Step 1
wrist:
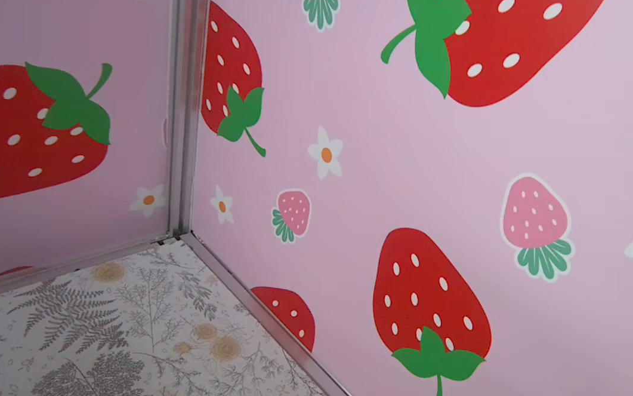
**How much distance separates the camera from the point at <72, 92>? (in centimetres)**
63.2 cm

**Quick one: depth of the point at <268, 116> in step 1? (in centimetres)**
61.3 cm

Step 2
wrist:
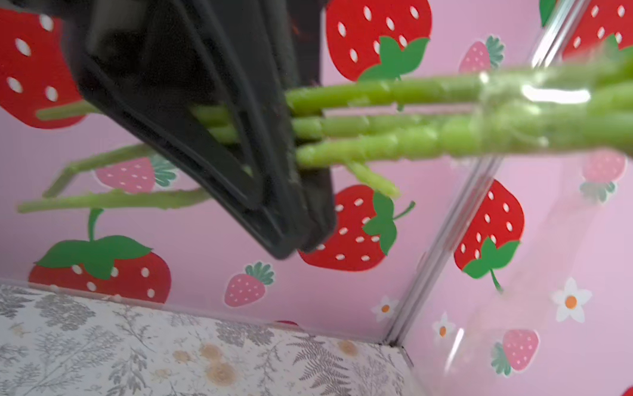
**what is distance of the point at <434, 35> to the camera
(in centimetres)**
63.8 cm

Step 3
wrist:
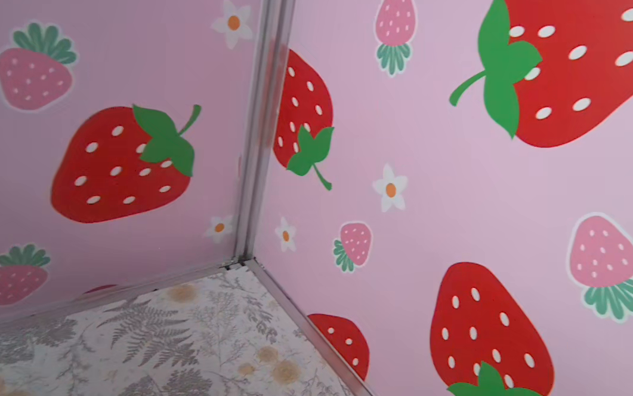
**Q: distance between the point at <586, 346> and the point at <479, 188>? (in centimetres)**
19.7 cm

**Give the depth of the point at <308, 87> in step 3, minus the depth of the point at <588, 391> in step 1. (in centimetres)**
32.1 cm

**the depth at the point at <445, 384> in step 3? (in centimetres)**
50.4 cm

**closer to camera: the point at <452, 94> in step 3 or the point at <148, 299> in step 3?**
the point at <452, 94> in step 3

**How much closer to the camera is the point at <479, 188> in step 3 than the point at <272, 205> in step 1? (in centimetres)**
21.1 cm

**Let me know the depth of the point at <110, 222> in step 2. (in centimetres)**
64.5 cm

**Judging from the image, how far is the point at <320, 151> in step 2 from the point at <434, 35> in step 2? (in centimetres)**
62.1 cm

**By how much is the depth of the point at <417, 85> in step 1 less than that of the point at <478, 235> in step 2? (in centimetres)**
29.0 cm

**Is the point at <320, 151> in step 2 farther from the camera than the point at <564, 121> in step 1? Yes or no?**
no

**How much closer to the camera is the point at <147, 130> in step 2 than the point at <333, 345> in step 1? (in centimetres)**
48.8 cm

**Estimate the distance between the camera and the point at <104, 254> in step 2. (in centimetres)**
66.0 cm

